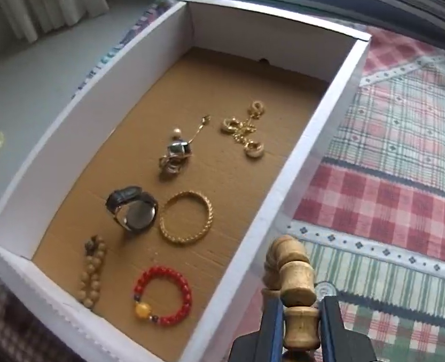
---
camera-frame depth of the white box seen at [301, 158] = 29.7 centimeters.
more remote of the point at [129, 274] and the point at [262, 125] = The point at [262, 125].
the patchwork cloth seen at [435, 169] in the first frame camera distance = 37.2 centimeters.
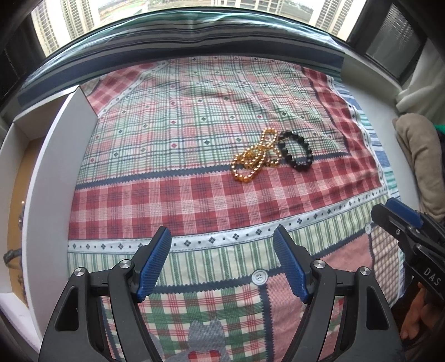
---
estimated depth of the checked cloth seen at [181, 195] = 23.8 centimeters.
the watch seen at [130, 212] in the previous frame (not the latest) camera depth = 39.8 centimeters.
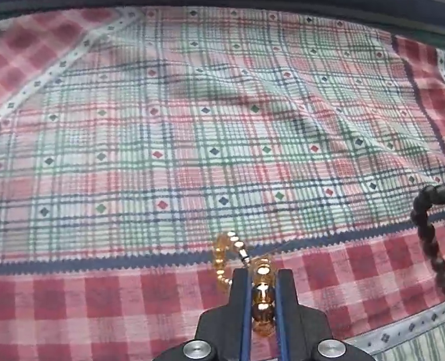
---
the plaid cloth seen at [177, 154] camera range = 32.7 centimeters.
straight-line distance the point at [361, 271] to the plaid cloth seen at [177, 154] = 20.0 centimeters.
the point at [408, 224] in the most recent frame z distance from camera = 32.9 centimeters.
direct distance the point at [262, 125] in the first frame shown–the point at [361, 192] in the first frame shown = 16.0 centimeters.
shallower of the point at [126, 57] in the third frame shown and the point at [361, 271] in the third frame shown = The point at [361, 271] in the third frame shown.
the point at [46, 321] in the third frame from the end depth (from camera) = 25.6 centimeters.
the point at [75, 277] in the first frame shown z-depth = 37.9 centimeters.
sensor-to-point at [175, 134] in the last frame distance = 33.6 centimeters.
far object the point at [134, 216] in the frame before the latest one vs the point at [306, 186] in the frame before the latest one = The point at [306, 186] in the frame before the latest one.
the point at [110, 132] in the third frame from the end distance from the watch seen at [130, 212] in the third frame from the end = 15.1 centimeters.
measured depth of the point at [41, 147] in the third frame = 30.7 centimeters.
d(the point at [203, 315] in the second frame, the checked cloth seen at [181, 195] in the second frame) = 17.3 centimeters.
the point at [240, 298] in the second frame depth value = 19.1 centimeters.
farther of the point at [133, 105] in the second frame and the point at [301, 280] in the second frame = The point at [133, 105] in the second frame.
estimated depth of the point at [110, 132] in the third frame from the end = 48.1 centimeters.
